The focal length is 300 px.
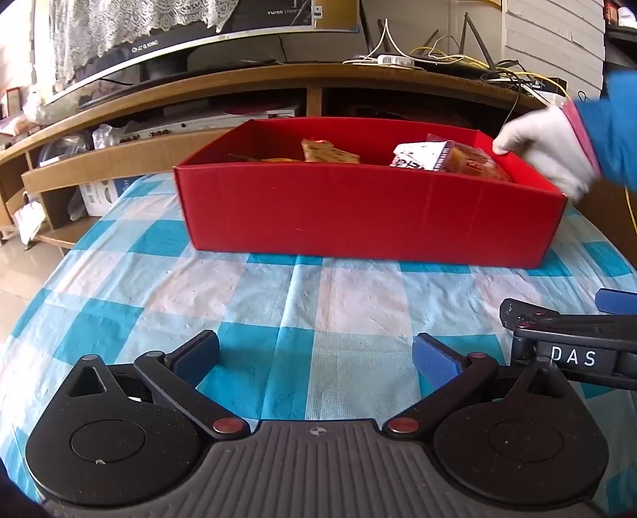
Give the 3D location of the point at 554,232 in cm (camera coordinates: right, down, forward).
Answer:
(17.5, -2.7, 16.7)

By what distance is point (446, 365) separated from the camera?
10.2 centimetres

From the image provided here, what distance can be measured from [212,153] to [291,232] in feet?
0.321

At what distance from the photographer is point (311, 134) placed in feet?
1.034

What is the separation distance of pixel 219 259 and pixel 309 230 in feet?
0.220

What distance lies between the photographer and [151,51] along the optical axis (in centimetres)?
42.7

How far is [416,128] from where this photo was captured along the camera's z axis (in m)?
0.306

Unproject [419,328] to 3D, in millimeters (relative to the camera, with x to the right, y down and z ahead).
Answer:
(56, 33, 156)

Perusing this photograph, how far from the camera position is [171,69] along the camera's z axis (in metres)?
0.520

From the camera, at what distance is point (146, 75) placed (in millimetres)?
540

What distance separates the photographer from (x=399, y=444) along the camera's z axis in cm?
5.3

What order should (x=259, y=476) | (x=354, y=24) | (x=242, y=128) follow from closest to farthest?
(x=259, y=476)
(x=242, y=128)
(x=354, y=24)

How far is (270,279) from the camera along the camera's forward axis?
0.189m

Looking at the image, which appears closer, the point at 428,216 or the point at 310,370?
the point at 310,370

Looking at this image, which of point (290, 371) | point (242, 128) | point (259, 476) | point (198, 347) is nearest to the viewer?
point (259, 476)

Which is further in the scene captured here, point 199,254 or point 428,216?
point 199,254

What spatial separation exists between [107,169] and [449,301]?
510 mm

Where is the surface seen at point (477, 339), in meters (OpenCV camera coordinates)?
(0.090, 0.040, 0.148)

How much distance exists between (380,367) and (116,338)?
5.89 inches

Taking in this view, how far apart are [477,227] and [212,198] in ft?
0.578

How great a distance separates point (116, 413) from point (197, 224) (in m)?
0.162

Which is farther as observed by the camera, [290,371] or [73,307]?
[73,307]

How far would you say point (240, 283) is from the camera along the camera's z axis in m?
0.184
